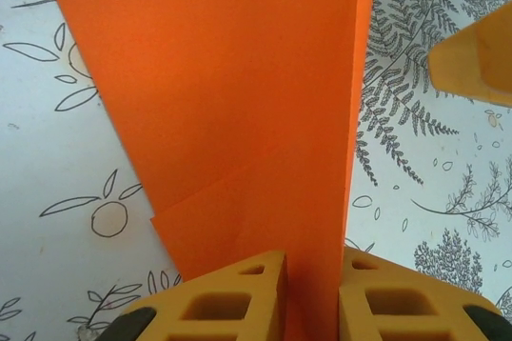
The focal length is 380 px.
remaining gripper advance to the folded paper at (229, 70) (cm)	4.0
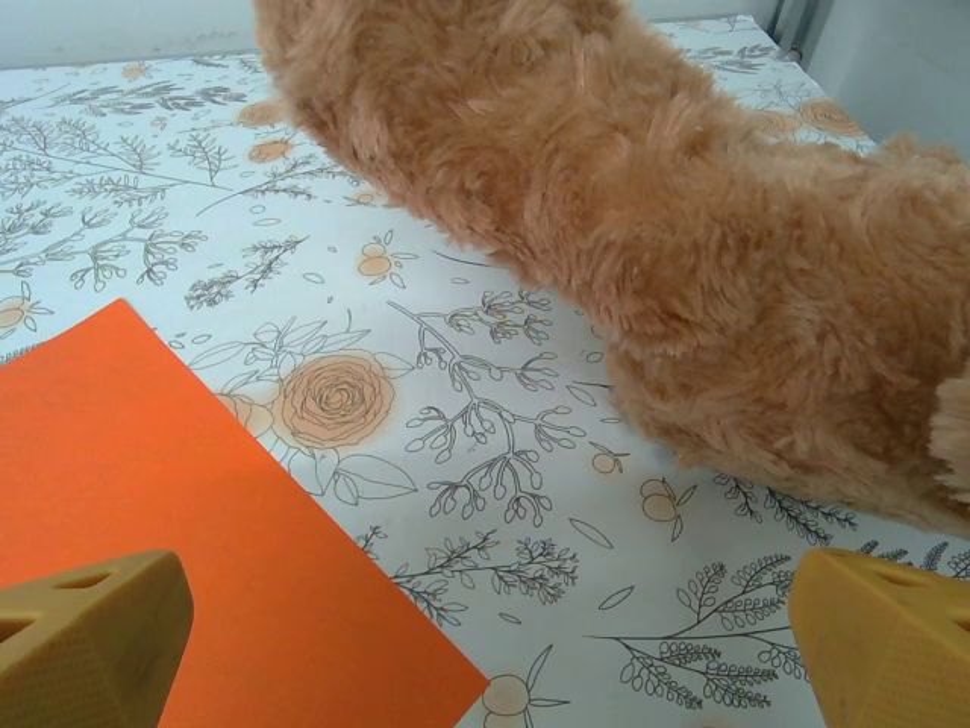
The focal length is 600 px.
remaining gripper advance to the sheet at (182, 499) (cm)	7.0
